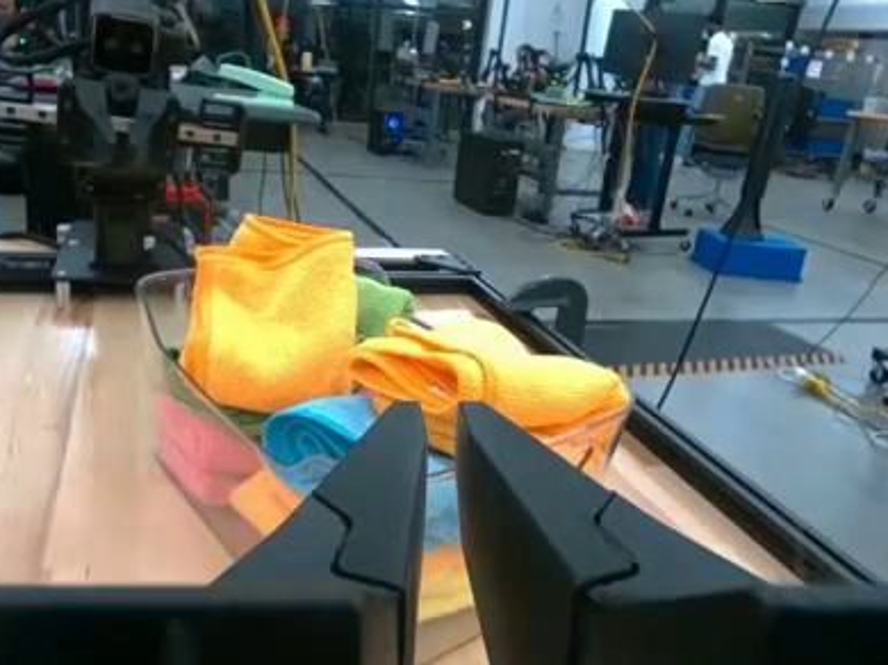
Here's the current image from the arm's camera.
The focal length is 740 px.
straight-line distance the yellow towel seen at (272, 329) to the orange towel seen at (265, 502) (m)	0.09
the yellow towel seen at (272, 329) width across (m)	0.09
